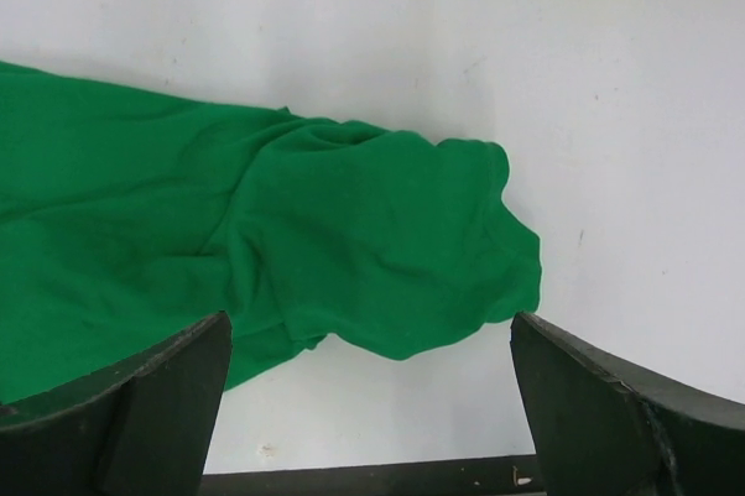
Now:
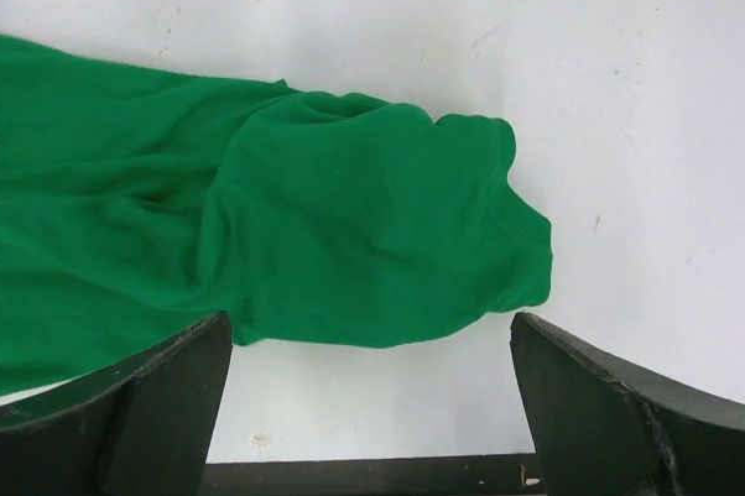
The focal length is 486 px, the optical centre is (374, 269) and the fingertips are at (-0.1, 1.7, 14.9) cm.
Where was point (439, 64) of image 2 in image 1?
[433, 92]
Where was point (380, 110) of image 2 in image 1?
[382, 137]
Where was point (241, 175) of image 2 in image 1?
[261, 204]
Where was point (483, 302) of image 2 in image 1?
[480, 313]
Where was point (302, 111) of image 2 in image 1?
[310, 141]
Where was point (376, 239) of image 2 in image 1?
[385, 256]
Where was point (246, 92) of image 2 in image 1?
[253, 118]
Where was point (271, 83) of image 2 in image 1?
[275, 110]
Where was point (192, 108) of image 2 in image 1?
[202, 133]
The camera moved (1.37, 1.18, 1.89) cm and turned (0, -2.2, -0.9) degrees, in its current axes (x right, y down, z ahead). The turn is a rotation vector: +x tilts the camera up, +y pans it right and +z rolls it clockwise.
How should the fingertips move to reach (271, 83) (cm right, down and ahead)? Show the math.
Same point in image 1: (275, 110)
Lens distortion: small
With the camera's turn undone = (275, 110) rotated by (0, 2.2, 0.9) degrees = (297, 110)
Disparity in y = 110 - 83 = 27 px
Pixels from centre = 110 - 269 = -159 px
Depth = (focal length × move down - pixels from centre × move ahead) / disparity = (486 × 1.18 - (-159) × 1.89) / 27 = (573.48 - (-300.51)) / 27 = 873.99 / 27 = 32.4 cm
Right of the camera = (x - centre x) × depth / focal length = (271 - 374) × 32.4 / 486 = -6.9 cm
Down from the camera = (y - centre y) × depth / focal length = (83 - 269) × 32.4 / 486 = -12.4 cm
From the fingertips = (right, down, depth) - fingertips = (-6.9, -12.4, 32.4) - (-0.1, 1.7, 14.9) = (-6.8, -14.1, 17.5) cm
Between the fingers? no
